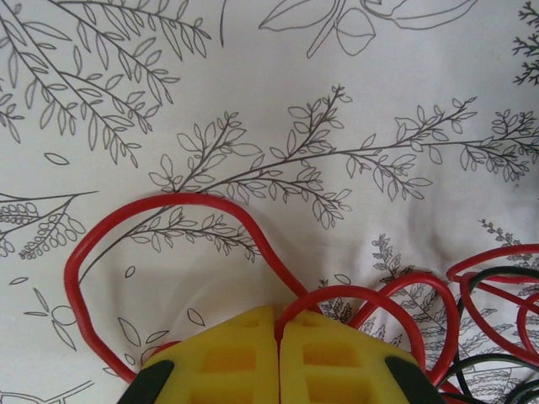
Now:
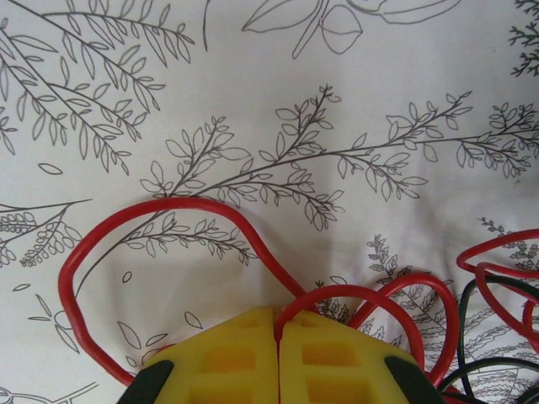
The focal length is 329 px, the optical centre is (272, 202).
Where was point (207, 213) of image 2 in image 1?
[214, 209]
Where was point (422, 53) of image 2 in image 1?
[431, 58]
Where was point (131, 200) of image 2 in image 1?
[139, 193]
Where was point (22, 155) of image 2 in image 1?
[28, 144]
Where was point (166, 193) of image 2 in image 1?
[174, 187]
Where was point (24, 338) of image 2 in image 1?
[19, 334]
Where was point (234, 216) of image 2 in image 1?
[241, 213]
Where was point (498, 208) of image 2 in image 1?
[498, 210]
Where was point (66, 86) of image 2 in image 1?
[78, 75]
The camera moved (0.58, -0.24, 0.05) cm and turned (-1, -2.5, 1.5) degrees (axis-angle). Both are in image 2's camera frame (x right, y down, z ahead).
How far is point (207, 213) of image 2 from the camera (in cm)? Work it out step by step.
Same point in image 1: (214, 209)
Lens distortion: small
Corrected for the turn = (214, 209) rotated by (1, 2.5, -1.5) degrees = (229, 205)
Parallax in x = 229 - 207 = 22 px
Pixels from centre = 229 - 272 = -43 px
Depth = (focal length × move right - pixels from centre × move ahead) / parallax = (329 × 0.58 - (-43) × 0.05) / 22 = (190.82 - (-2.15)) / 22 = 192.97 / 22 = 8.8 cm
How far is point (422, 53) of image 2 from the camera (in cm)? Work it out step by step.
Same point in image 1: (431, 58)
Lens distortion: small
Corrected for the turn = (431, 58) rotated by (1, 2.5, -1.5) degrees = (446, 43)
Parallax in x = 446 - 422 = 24 px
Pixels from centre = 446 - 272 = 174 px
Depth = (focal length × move right - pixels from centre × move ahead) / parallax = (329 × 0.58 - 174 × 0.05) / 24 = (190.82 - 8.7) / 24 = 182.12 / 24 = 7.6 cm
